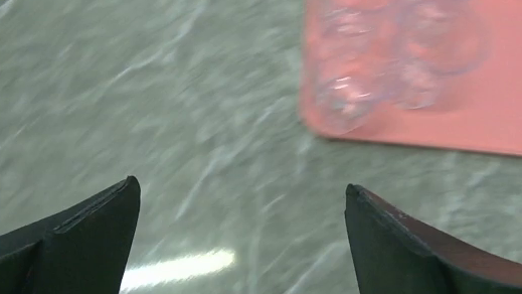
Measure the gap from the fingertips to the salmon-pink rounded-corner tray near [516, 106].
About 41.1 centimeters.
